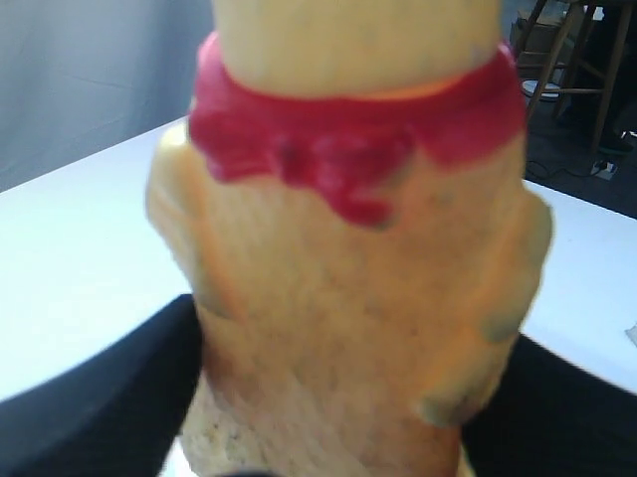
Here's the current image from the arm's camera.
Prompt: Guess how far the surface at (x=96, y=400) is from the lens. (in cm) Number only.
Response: 6.9

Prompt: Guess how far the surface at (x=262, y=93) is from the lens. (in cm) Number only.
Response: 7.3

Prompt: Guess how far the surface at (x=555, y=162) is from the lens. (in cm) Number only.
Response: 214.9

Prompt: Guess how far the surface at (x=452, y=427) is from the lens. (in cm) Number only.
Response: 8.7

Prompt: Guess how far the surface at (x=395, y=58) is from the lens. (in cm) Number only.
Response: 6.8

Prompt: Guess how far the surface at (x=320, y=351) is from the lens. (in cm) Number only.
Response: 8.3

